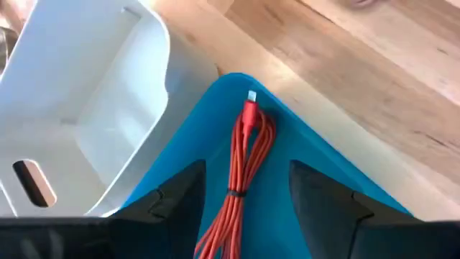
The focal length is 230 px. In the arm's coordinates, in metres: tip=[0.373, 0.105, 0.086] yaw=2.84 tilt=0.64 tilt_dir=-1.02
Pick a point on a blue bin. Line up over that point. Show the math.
Blue bin: pixel (325, 155)
Going straight down, the gripper lands at: (298, 161)
Offset right in the picture ~ 0.021 m
Offset up in the picture ~ 0.004 m
Picture right, in the arm's axes = (cos(yaw), sin(yaw)) = (cos(2.84), sin(2.84)) = (-0.955, 0.297)
Picture up, in the arm's axes = (-sin(yaw), cos(yaw)) = (-0.297, -0.955)
Move = offset right * picture right + offset up * picture up = 0.021 * (-0.955, 0.297) + 0.004 * (-0.297, -0.955) = (-0.021, 0.002) m
Goal = tip + move = (0.373, 0.105) + (-0.021, 0.002) = (0.352, 0.107) m
Length of the move = sqrt((-0.021)**2 + 0.002**2) = 0.021 m
Lined up already (within 0.02 m)? 0.021 >= 0.02, so no
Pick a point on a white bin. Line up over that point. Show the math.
White bin: pixel (86, 115)
Going straight down, the gripper lands at: (298, 161)
Offset right in the picture ~ -0.249 m
Offset up in the picture ~ 0.048 m
Picture right, in the arm's axes = (cos(yaw), sin(yaw)) = (cos(2.84), sin(2.84)) = (-0.955, 0.297)
Picture up, in the arm's axes = (-sin(yaw), cos(yaw)) = (-0.297, -0.955)
Move = offset right * picture right + offset up * picture up = -0.249 * (-0.955, 0.297) + 0.048 * (-0.297, -0.955) = (0.224, -0.120) m
Goal = tip + move = (0.373, 0.105) + (0.224, -0.120) = (0.597, -0.015) m
Length of the move = sqrt(0.224**2 + (-0.120)**2) = 0.254 m
Lined up already (within 0.02 m)? 0.254 >= 0.02, so no
